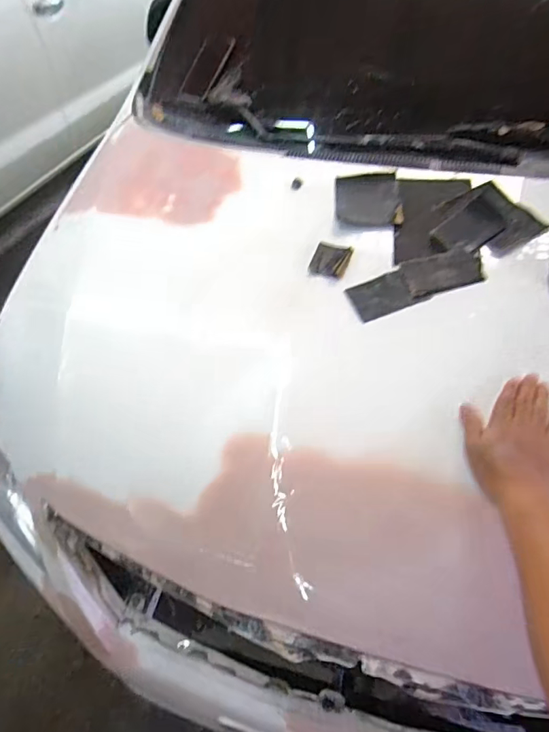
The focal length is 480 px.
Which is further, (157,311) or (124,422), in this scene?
(157,311)

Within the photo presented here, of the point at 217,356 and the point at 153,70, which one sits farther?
the point at 153,70

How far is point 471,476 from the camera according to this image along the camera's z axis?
0.598 metres

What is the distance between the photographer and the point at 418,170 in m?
0.898

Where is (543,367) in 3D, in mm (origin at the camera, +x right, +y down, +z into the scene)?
(367, 2, 654)

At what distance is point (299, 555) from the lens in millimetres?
623

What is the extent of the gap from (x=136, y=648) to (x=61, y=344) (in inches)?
20.38

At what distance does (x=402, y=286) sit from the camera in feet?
2.474

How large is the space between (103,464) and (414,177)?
747 millimetres

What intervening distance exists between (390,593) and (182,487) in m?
0.305

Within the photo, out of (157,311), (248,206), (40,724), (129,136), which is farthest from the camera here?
(40,724)

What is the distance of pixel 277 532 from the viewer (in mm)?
627

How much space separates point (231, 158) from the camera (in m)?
1.015

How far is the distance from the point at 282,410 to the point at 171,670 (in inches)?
18.96

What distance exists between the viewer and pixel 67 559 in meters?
0.762

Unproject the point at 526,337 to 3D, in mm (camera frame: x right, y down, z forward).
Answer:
(357, -40, 680)

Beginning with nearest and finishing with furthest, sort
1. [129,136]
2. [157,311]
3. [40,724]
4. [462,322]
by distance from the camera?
[462,322]
[157,311]
[129,136]
[40,724]

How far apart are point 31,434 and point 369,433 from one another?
0.545 m

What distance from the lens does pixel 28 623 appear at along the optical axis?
1.442 metres

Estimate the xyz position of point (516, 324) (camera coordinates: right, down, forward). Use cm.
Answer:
(34.9, -5.9, 69.1)

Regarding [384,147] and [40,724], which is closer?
[384,147]

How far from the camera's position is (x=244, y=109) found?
3.573ft

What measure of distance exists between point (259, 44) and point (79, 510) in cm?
105.2
